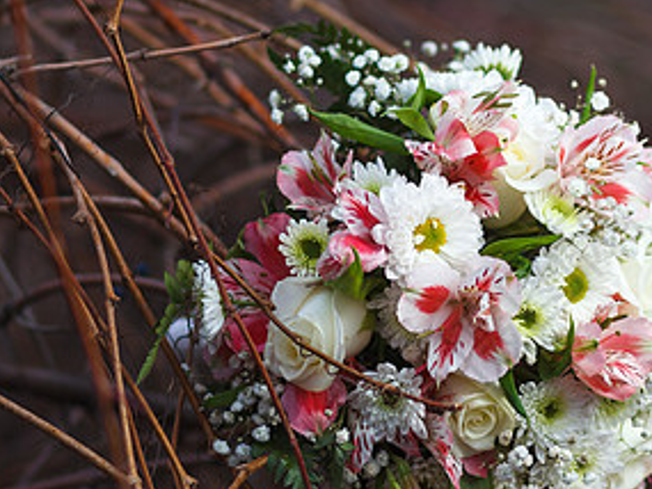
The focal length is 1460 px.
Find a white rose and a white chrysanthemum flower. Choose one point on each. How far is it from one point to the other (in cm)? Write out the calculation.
White rose: at (525, 156), depth ~ 71.0 cm
White chrysanthemum flower: at (568, 446), depth ~ 70.9 cm
Gap in the image plane ~ 14.3 cm
Depth gap = 71.0 - 70.9 = 0.1 cm
Distance = sqrt(gap in the image plane**2 + depth gap**2) = sqrt(14.3**2 + 0.1**2) = 14.3 cm
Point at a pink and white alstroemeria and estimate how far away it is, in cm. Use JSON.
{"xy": [470, 142], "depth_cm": 69.0}
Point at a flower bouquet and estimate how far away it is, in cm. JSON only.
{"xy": [463, 323], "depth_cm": 67.3}
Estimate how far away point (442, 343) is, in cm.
67.2
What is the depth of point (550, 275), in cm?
69.7
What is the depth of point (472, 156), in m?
0.698
